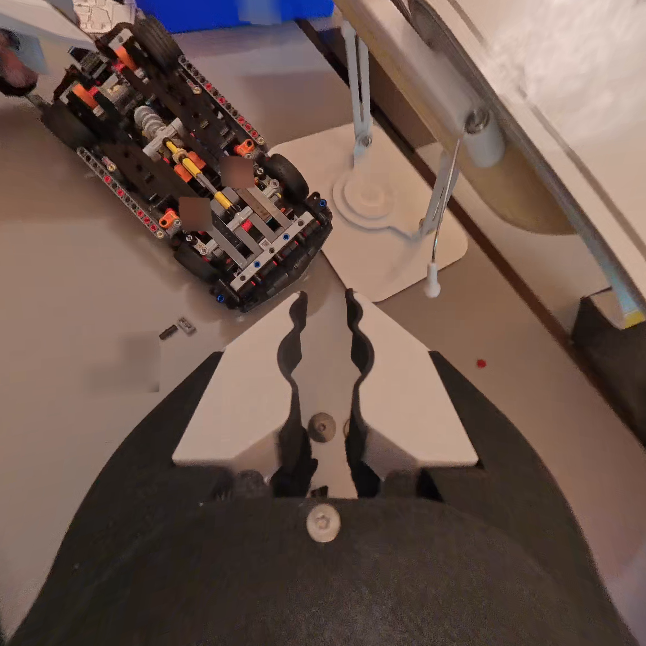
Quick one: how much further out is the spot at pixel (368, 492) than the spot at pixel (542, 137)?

13.5 centimeters farther.

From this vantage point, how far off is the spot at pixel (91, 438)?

22.3 centimeters.

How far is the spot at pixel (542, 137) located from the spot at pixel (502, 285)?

I'd say 26.2 centimeters.

